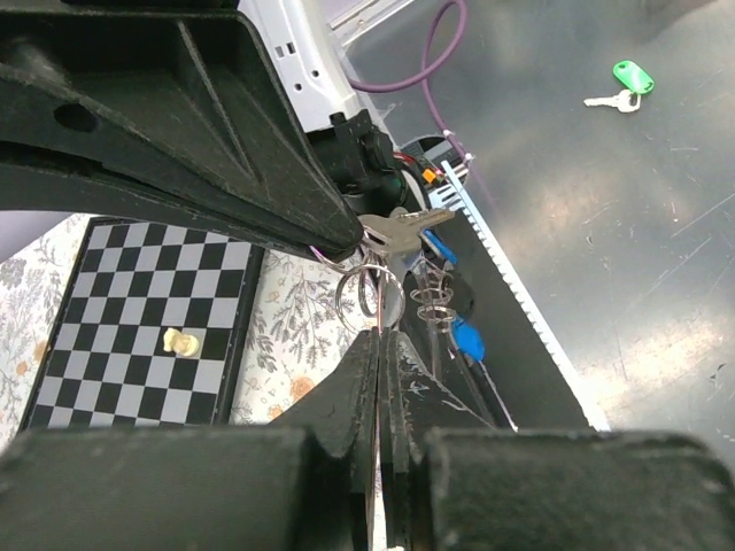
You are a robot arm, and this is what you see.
[request] I need to know: is pixel x=133, y=127 nearer the camera than pixel x=231, y=387 is?
(A) Yes
(B) No
[reply] A
[request] I need to know: is pixel x=559, y=254 nearer the camera than pixel x=281, y=297 is?
(A) Yes
(B) No
[reply] A
[request] I need to know: is pixel x=20, y=258 nearer the camera than pixel x=643, y=317 is?
(A) No
(B) Yes
[reply] A
